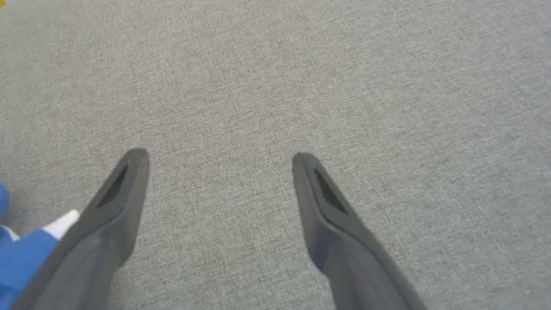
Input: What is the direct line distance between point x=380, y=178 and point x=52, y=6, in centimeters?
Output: ~32.0 centimeters.
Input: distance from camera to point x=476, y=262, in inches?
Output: ~6.8 inches.
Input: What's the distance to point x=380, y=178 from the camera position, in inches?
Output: ~7.4 inches.
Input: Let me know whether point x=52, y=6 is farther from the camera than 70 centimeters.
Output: No.
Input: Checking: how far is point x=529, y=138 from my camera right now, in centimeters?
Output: ~19.7 centimeters.
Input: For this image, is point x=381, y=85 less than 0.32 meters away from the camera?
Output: Yes.
